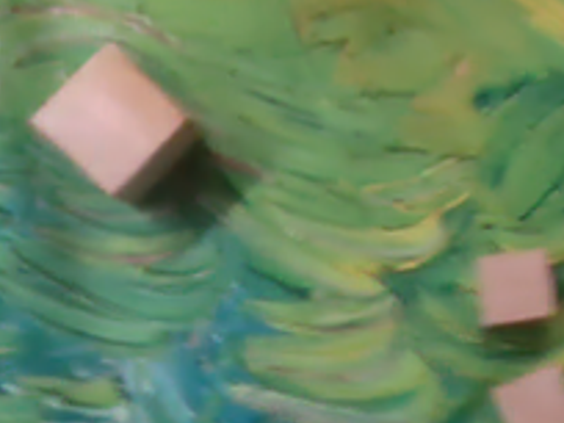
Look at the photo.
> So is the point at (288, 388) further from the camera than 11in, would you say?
yep
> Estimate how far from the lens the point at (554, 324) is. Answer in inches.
approximately 14.2in
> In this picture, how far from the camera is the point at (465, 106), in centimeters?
approximately 37.2cm
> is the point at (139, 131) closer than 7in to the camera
nope
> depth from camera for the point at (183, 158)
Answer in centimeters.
approximately 37.8cm
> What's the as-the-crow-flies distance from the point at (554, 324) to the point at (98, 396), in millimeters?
approximately 135mm
